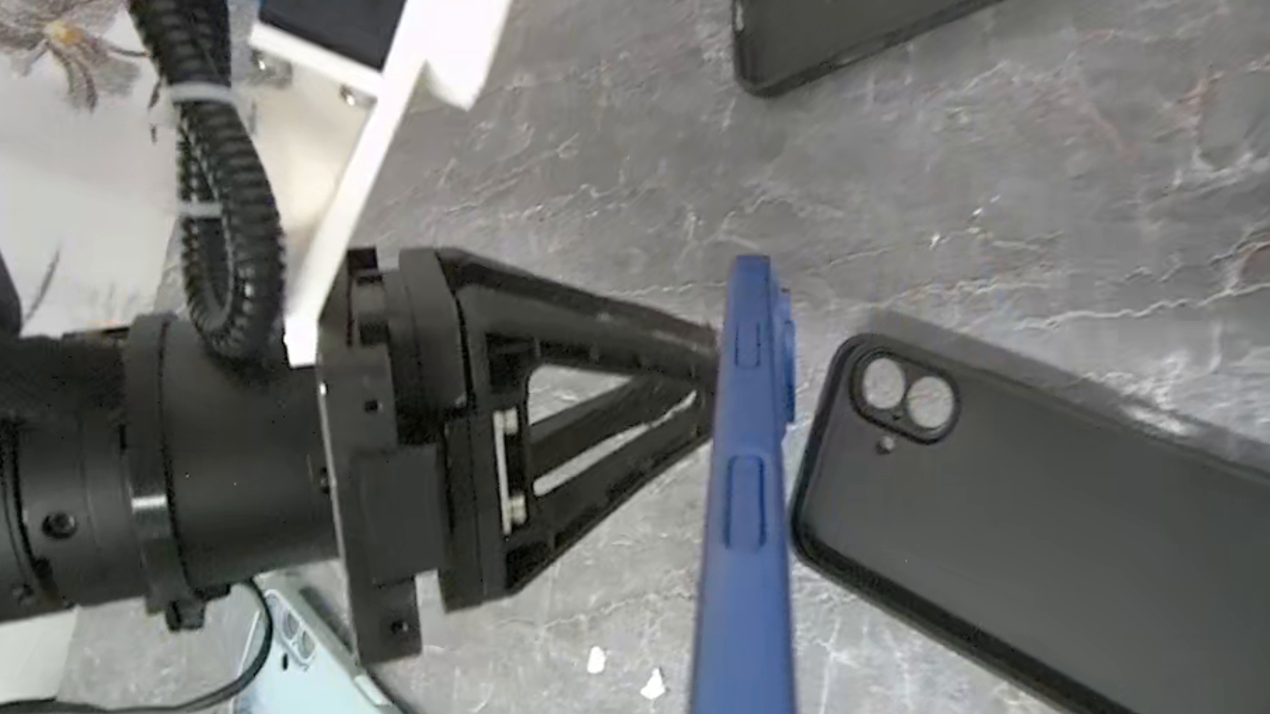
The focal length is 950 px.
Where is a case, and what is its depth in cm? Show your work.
Position in the image: (1074, 560)
Endpoints: (1014, 683), (1118, 405)
Size in the image = √((1118 - 1014)² + (683 - 405)²) = 297 px
Actual size ≈ 7.9 cm
Depth = focal length × actual size / size in the image = 950 × 7.9 / 297 = 25.3 cm
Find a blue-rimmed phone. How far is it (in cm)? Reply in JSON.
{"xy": [745, 560], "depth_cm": 8.7}
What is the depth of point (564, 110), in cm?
42.9
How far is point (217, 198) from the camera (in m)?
0.190
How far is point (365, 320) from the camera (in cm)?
19.7
